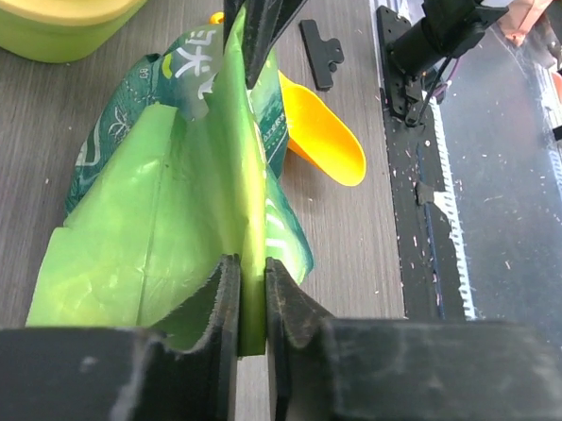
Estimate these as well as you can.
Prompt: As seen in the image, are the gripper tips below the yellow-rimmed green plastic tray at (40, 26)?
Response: Yes.

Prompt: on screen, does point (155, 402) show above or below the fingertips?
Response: Below.

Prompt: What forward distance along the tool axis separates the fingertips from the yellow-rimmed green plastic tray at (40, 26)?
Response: 16.7 centimeters.

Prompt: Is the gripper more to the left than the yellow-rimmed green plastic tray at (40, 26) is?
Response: No.

